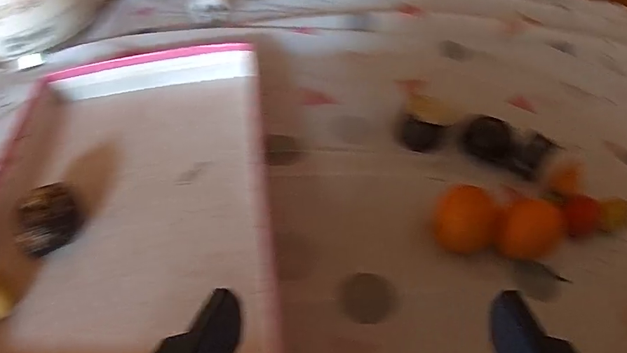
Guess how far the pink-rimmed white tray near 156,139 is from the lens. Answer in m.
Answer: Roughly 0.278m
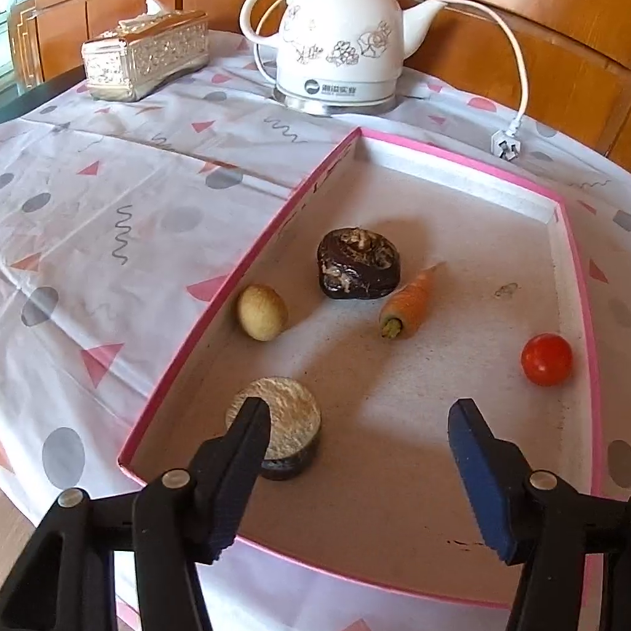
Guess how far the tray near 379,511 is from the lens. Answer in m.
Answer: Roughly 0.139m
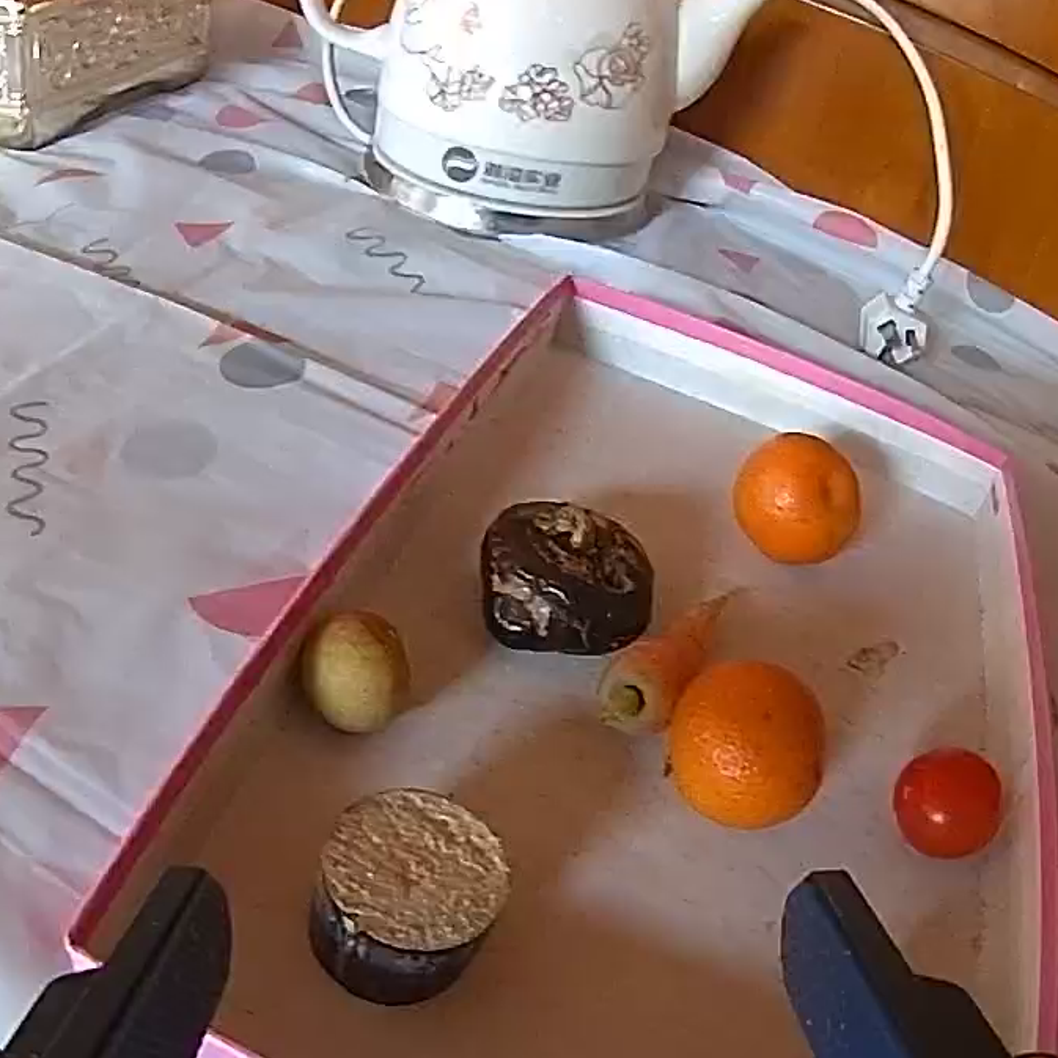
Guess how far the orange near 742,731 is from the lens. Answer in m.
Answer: Roughly 0.203m
